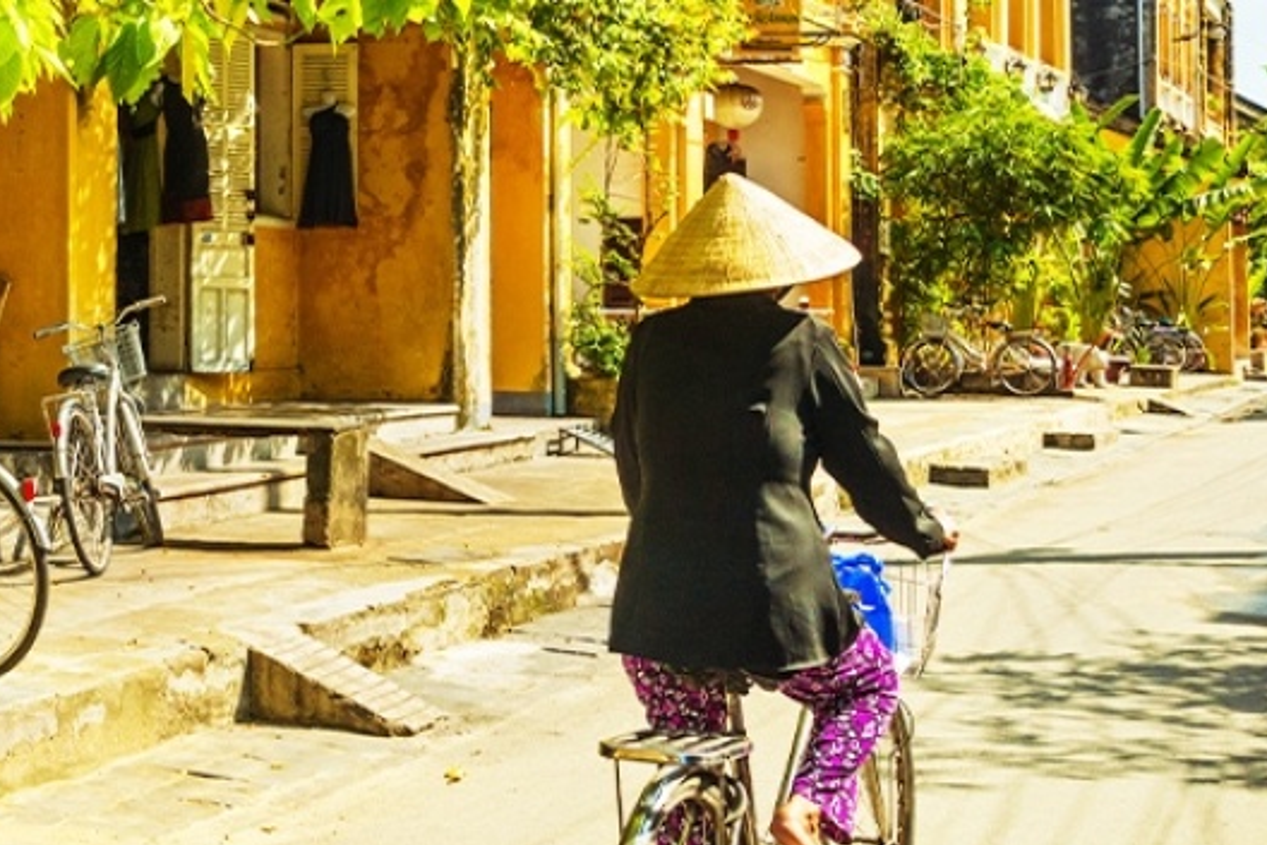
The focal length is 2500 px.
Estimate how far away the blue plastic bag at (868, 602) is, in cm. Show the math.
Opposite edges: (857, 551), (890, 650)
Physical span ≈ 21.0 cm
Apparent span = √((890 - 857)² + (650 - 551)²) = 104 px
Depth = focal length · physical span / apparent span = 2500 · 21.0 / 104 = 504.8 cm
